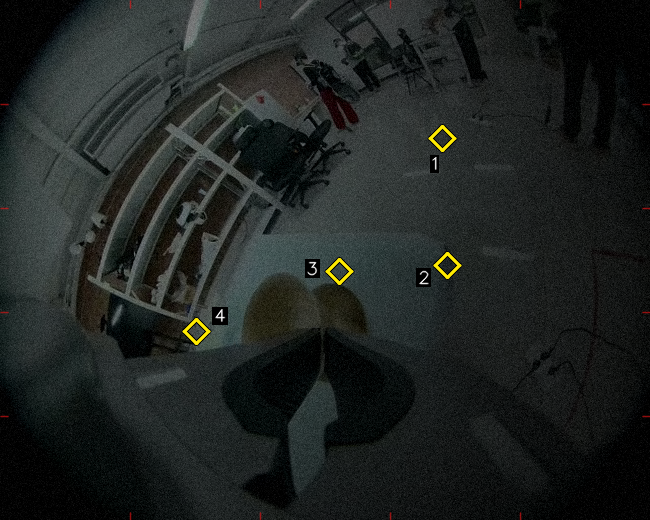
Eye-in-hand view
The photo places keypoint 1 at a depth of 38 inches.
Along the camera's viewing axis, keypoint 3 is 10 inches out.
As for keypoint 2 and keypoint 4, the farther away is keypoint 4.
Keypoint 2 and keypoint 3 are 6 inches apart.
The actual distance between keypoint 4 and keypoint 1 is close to 163 inches.
